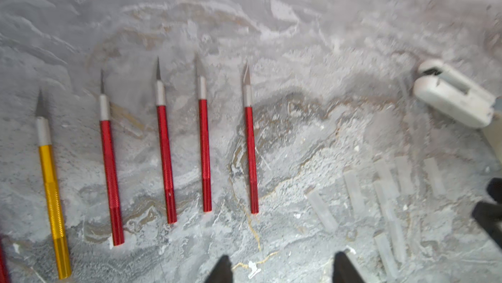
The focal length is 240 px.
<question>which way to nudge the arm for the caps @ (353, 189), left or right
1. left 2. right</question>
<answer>2. right</answer>
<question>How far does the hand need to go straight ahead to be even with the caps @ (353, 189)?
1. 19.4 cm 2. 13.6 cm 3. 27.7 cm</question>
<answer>2. 13.6 cm</answer>
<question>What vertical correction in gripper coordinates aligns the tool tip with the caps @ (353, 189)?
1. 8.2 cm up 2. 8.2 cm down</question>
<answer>2. 8.2 cm down</answer>
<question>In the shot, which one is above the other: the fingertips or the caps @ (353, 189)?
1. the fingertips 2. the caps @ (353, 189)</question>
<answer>2. the caps @ (353, 189)</answer>
